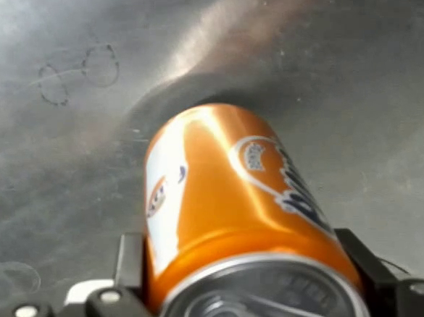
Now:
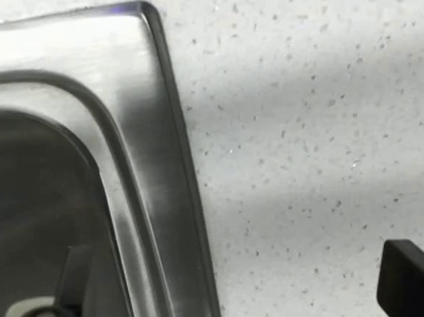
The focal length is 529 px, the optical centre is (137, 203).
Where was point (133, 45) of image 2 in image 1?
out of view
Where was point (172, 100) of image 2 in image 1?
out of view
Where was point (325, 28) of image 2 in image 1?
out of view
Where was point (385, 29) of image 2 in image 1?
out of view
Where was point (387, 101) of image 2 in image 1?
out of view
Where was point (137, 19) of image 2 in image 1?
out of view
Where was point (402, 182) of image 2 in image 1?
out of view
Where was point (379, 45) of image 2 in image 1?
out of view
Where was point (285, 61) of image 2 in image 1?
out of view
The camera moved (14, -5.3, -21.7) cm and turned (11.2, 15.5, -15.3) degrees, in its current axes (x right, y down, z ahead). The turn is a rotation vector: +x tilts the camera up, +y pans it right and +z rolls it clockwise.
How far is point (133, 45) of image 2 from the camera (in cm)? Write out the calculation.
Same point in image 1: out of view, so can't triangulate
Depth by eye ≈ 25.6 cm
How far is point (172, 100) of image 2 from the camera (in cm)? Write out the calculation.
Same point in image 1: out of view, so can't triangulate
Depth by eye ≈ 26.7 cm
